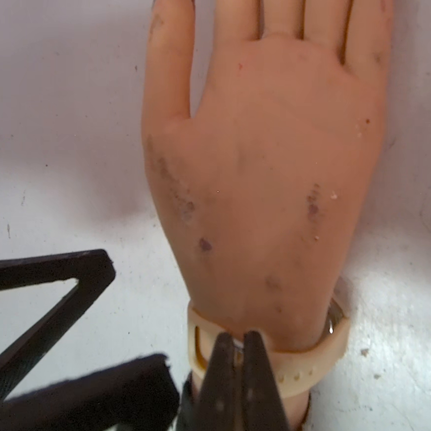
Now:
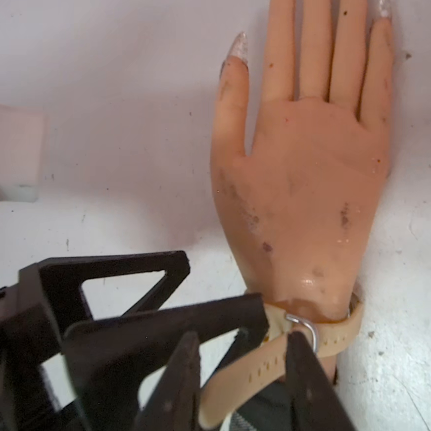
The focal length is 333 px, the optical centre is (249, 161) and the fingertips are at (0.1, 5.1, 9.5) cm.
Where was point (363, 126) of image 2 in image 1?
[348, 70]
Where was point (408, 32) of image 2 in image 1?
out of view
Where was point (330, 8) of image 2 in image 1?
out of view
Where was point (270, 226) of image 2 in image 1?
[210, 216]
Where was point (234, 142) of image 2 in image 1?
[169, 99]
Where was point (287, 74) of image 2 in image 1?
[246, 3]
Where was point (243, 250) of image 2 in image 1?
[178, 245]
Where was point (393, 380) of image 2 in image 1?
[392, 410]
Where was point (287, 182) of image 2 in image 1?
[236, 154]
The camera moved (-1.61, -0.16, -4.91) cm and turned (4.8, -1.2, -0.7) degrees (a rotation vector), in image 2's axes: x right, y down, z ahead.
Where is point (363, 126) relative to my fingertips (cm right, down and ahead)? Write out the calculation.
Match in image 1: (348, 70)
Lens distortion: small, but non-square pixels can throw off triangulation
Depth by eye ≈ 16.1 cm
Right of the camera = (x - centre x) * depth / focal length = (363 - 249) * 16.1 / 333 = 5.5 cm
Down from the camera = (y - centre y) * depth / focal length = (126 - 161) * 16.1 / 333 = -1.7 cm
Offset = (right, down, depth) - fingertips = (5.5, -1.7, 16.1) - (0.1, 5.1, 9.5) = (5.4, -6.8, 6.6) cm
Is that point where the fingertips would close? no
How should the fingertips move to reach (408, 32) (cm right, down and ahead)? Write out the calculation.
Match in image 1: out of view, so can't triangulate
Depth by eye ≈ 16.8 cm
Right of the camera ≈ 8.1 cm
Down from the camera ≈ -6.1 cm
Offset = (right, down, depth) - fingertips = (8.1, -6.1, 16.8) - (0.1, 5.1, 9.5) = (8.0, -11.2, 7.3) cm
Is that point where the fingertips would close? no
